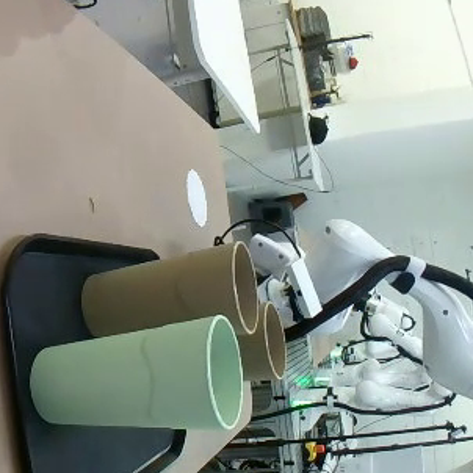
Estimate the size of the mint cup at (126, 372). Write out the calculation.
True span ≈ 16.8 cm
Edge pixels: (32, 372), (241, 372)
Span in the image = 241 - 32 = 209 px
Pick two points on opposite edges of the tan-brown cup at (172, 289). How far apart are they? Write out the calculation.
True span ≈ 16.4 cm
Edge pixels: (83, 289), (256, 289)
Span in the image = 256 - 83 = 173 px
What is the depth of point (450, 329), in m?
0.778
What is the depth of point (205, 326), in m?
0.390
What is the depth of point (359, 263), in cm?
81.7
